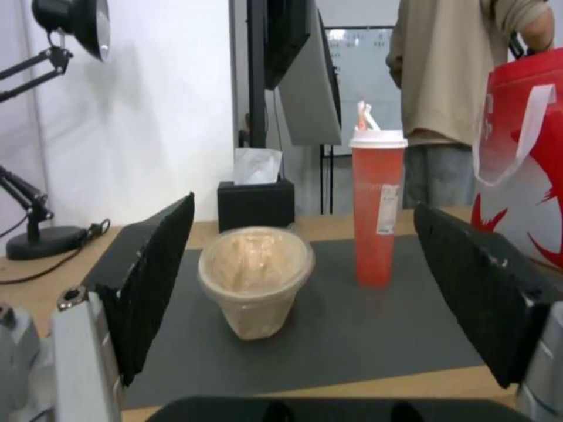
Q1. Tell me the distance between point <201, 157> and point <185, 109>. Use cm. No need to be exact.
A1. 11

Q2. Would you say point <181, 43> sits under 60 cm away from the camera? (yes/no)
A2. no

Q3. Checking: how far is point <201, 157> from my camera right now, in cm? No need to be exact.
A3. 85

